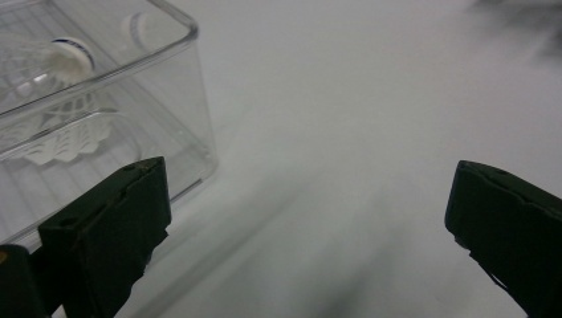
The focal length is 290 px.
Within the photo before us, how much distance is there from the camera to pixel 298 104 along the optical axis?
19.1 centimetres

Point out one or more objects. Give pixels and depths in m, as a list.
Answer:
- shuttlecock (70,61): 0.206 m

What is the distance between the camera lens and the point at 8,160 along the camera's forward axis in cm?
15.1

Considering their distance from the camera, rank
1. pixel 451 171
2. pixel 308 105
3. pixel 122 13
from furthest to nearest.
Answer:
pixel 122 13
pixel 308 105
pixel 451 171

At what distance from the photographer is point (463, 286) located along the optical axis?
128 millimetres

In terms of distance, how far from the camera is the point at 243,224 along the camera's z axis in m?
0.138

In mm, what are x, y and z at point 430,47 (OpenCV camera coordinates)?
(127, -96, 245)

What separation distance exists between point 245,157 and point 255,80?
2.69 inches

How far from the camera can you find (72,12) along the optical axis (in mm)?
241

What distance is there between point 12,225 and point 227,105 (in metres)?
0.123

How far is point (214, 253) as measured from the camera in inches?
5.08

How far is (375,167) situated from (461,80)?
0.398 feet

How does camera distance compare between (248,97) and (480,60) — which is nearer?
(248,97)

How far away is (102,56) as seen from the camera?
211 millimetres

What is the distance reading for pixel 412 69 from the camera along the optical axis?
223mm

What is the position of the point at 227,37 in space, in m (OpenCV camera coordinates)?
(-0.044, -0.099, 0.234)

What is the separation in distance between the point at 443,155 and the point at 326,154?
0.235 ft

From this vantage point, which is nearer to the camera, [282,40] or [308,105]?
[308,105]
